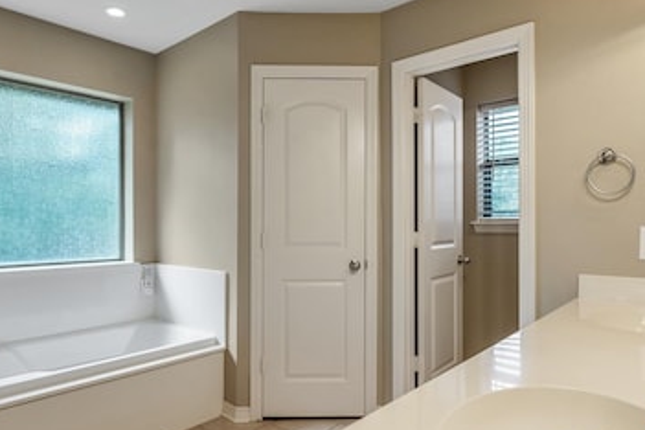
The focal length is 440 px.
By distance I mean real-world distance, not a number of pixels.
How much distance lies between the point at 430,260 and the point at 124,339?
207 centimetres

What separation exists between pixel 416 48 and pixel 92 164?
7.52ft

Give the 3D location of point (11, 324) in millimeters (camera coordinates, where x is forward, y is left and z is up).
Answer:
(2512, 1862, -657)

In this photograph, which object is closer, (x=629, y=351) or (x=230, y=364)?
(x=629, y=351)

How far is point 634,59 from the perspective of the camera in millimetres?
1730

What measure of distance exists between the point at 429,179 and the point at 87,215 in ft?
7.62

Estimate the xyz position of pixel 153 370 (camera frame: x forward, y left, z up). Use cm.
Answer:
(227, 91, -83)

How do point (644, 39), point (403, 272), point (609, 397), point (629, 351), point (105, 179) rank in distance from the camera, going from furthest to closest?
point (105, 179) → point (403, 272) → point (644, 39) → point (629, 351) → point (609, 397)

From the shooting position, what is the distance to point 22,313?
257 centimetres

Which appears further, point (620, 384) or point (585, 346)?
point (585, 346)

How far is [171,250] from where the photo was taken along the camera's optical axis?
3.07 metres

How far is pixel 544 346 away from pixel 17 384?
207 centimetres

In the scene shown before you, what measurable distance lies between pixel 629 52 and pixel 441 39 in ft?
2.81

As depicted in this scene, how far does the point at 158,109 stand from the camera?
3.23m

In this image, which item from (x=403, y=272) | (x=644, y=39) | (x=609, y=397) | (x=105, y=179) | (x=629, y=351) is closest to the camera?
(x=609, y=397)

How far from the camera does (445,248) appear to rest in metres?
2.74

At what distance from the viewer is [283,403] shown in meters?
2.54

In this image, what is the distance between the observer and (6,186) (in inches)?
103

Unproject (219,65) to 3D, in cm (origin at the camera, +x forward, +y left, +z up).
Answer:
(272, 65, 92)

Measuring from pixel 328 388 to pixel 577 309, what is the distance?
1.48 metres

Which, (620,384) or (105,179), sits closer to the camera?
(620,384)

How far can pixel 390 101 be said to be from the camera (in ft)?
8.32

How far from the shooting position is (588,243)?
1.82m
